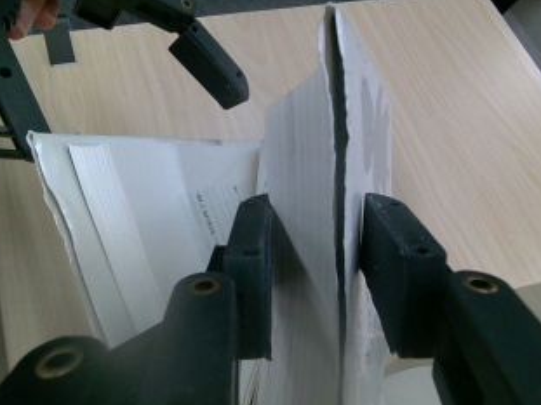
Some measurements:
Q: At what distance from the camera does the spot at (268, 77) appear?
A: 375 millimeters
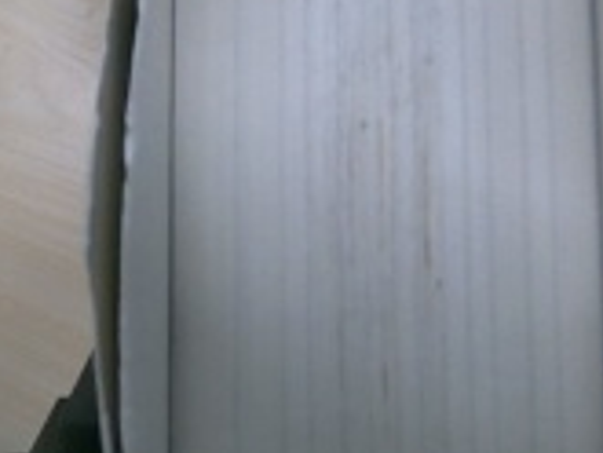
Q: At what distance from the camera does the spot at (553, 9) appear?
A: 69 millimeters
